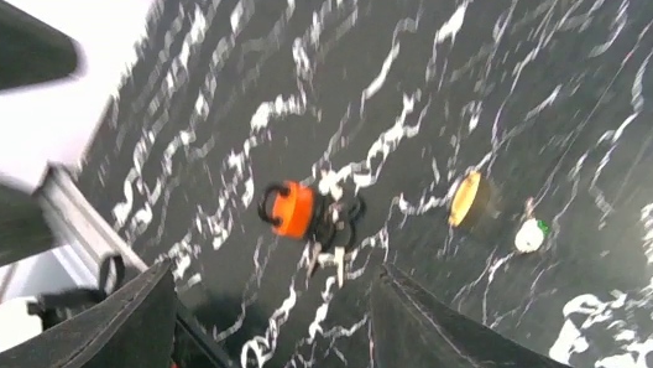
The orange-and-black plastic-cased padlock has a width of 1.9 inches.
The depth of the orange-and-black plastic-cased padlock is 17.2 inches.
